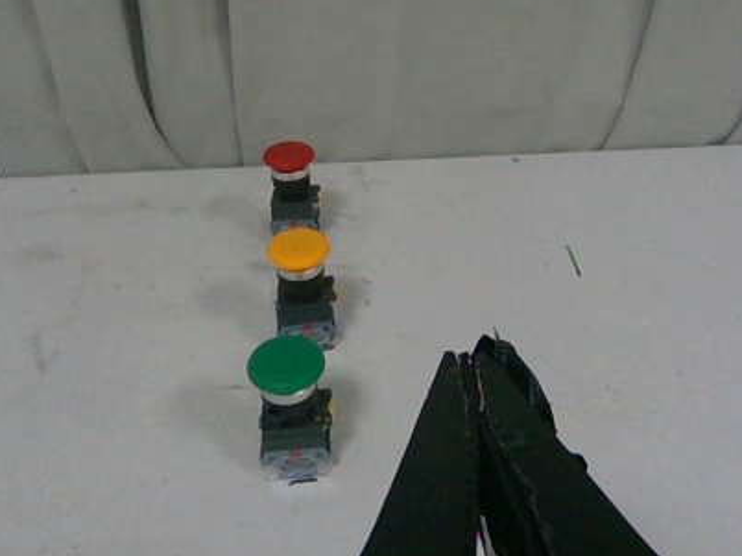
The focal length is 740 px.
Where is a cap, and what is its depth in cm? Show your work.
Location: (285, 368)
Edge pixels: (261, 392), (312, 342)
Span in pixels = sqrt((312 - 261)**2 + (392 - 342)**2) = 71 px
Real span ~ 3.6 cm
Distance = focal length * real span / span in pixels = 740 * 3.6 / 71 = 37.5 cm
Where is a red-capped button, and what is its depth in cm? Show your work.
Location: (288, 156)
Edge pixels: (263, 157), (314, 157)
Span in pixels = 314 - 263 = 51 px
Real span ~ 3.8 cm
Distance = focal length * real span / span in pixels = 740 * 3.8 / 51 = 55.1 cm
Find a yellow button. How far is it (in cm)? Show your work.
Location: (299, 248)
Edge pixels: (268, 250), (329, 250)
Span in pixels = 329 - 268 = 61 px
Real span ~ 3.6 cm
Distance = focal length * real span / span in pixels = 740 * 3.6 / 61 = 43.7 cm
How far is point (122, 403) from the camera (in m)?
0.440
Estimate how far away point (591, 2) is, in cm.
58.4
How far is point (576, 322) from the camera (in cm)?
49.2
